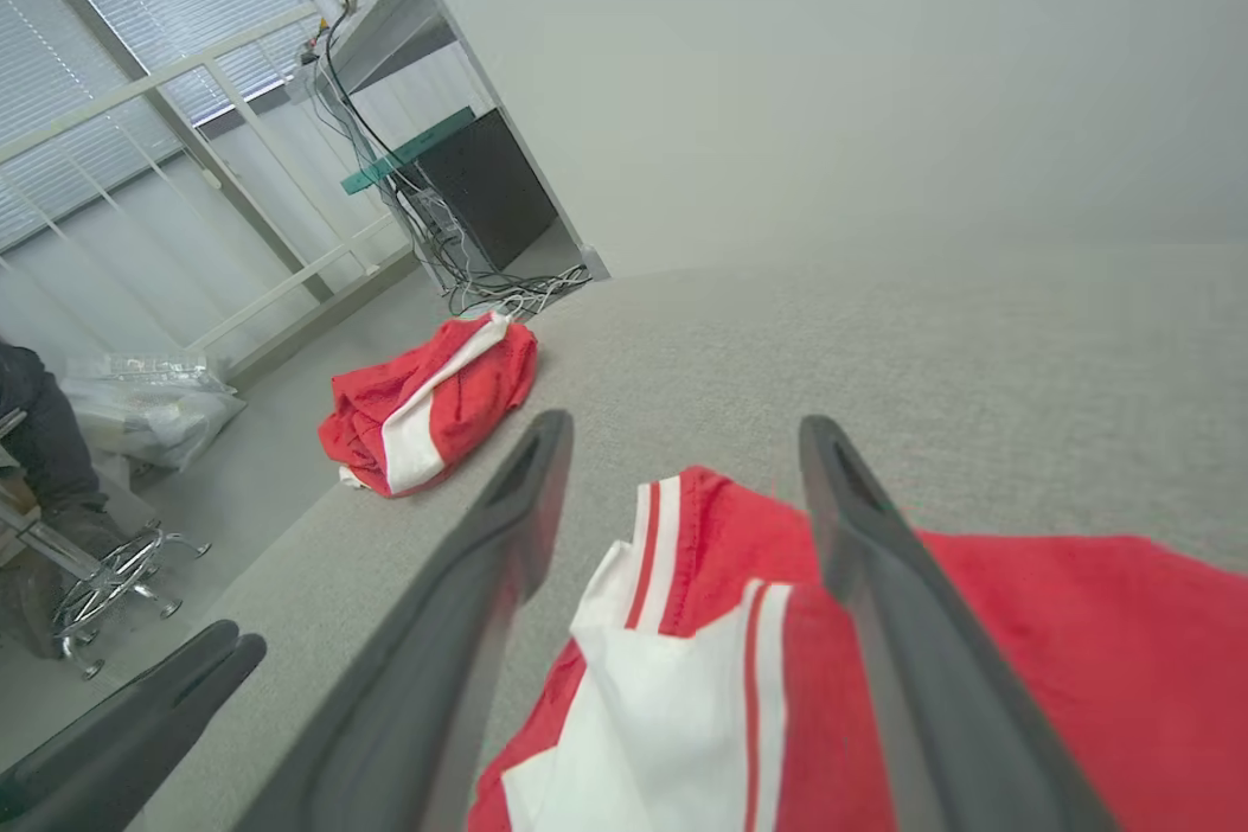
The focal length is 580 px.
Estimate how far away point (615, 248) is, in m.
1.037
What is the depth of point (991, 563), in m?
0.142
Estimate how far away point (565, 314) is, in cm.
52.0
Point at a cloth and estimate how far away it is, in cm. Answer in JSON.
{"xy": [418, 407], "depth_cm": 36.7}
